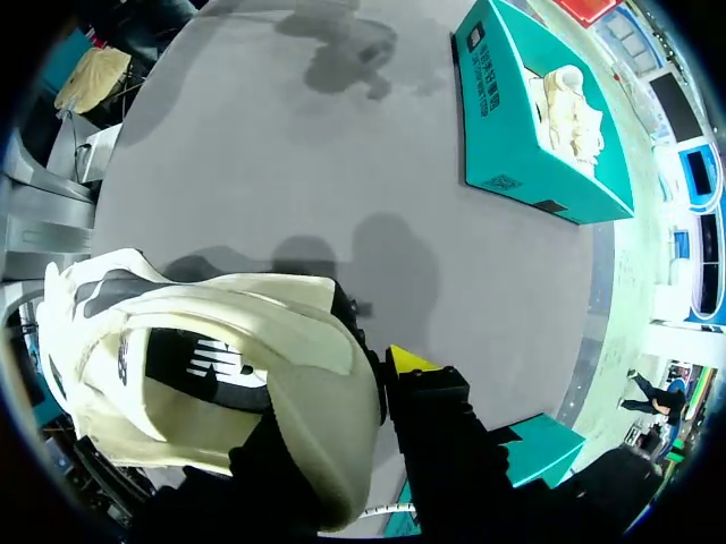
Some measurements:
how far away is pixel <177, 280> from the camera in this shot
A. 0.242 m
B. 0.505 m

A

Where along the depth axis is pixel <243, 147>, counting from the camera?
A. 0.255 m
B. 0.360 m
C. 0.128 m
D. 0.180 m

A

What's the depth of pixel <390, 133> in this frame?
A. 1.149 m
B. 0.282 m
C. 0.569 m
D. 0.140 m

B

